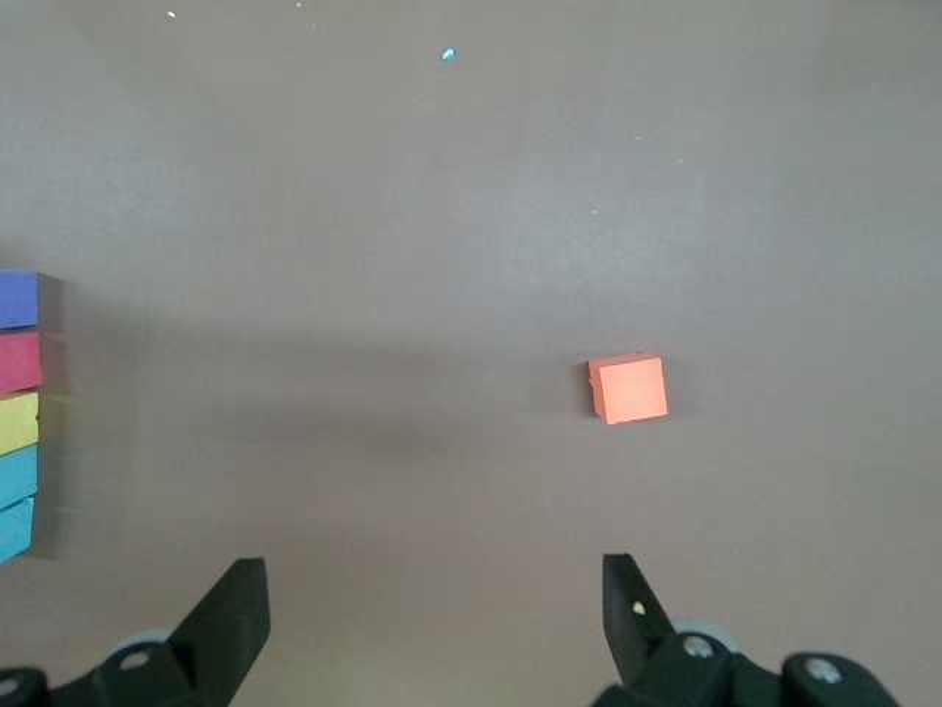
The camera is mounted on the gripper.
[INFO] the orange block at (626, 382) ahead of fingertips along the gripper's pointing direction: 39.9 cm
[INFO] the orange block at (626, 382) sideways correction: 16.4 cm to the right
